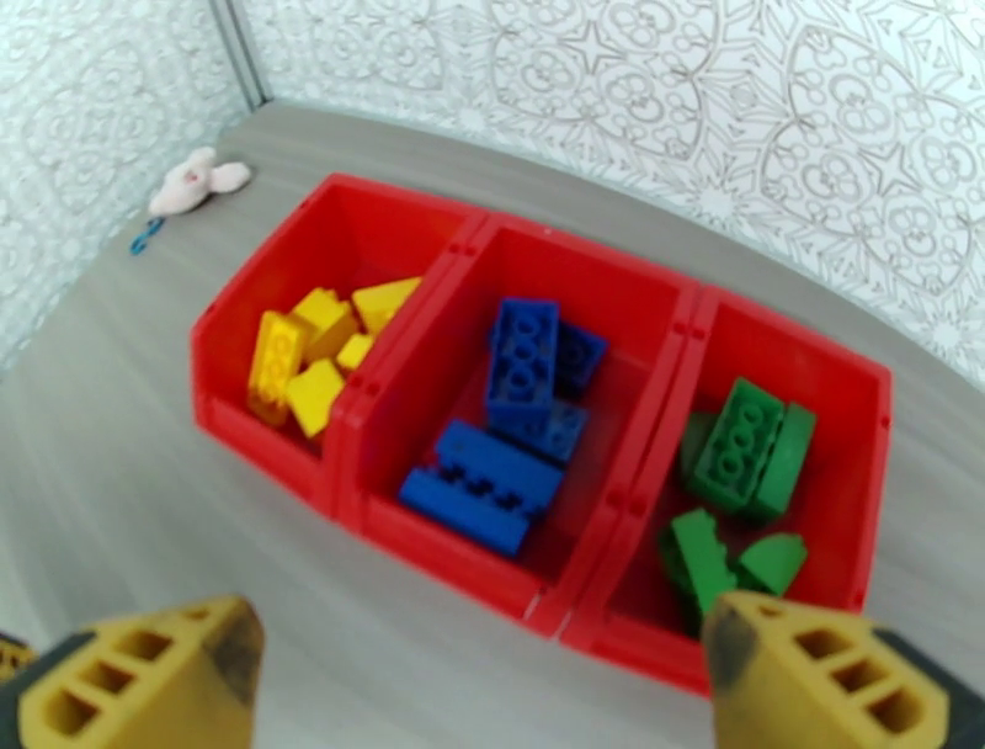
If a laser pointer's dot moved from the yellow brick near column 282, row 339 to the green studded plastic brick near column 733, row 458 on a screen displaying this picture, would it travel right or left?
right

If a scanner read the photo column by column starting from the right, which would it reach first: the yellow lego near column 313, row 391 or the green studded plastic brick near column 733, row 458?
the green studded plastic brick

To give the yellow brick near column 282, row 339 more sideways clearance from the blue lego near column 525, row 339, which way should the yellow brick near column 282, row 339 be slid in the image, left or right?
left

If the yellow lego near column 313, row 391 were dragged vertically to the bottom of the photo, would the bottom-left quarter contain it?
yes

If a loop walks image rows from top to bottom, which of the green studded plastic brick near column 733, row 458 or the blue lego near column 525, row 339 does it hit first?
the blue lego

